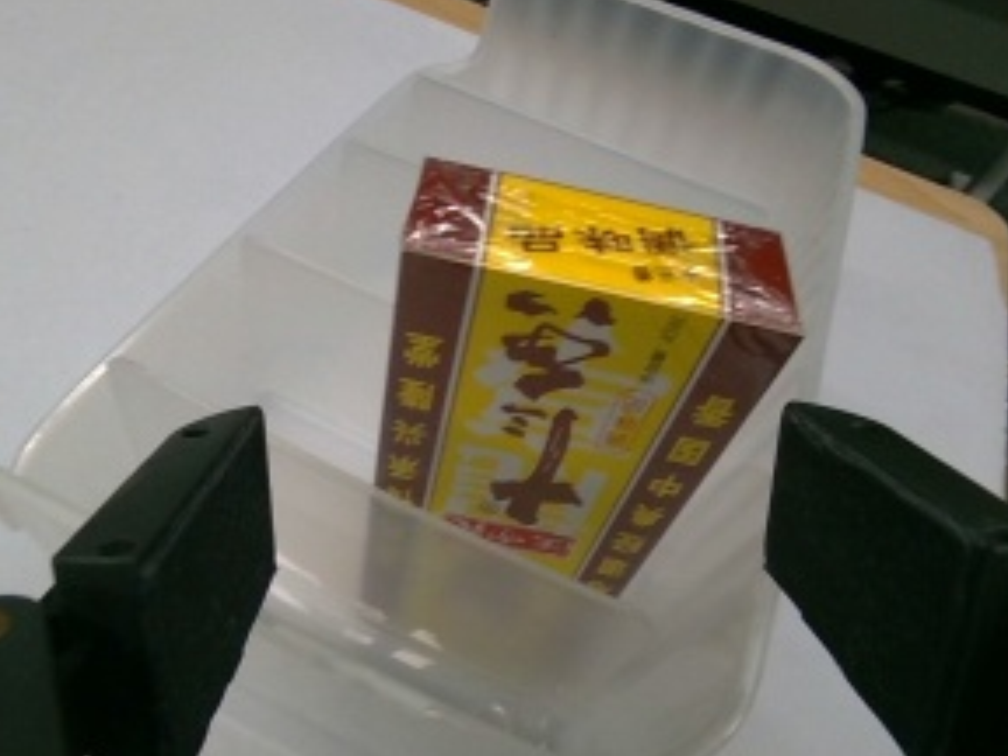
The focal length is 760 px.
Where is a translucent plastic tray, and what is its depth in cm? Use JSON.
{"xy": [435, 614], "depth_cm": 17.5}
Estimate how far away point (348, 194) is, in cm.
23.2
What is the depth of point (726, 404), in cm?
12.4
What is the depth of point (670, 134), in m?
0.27
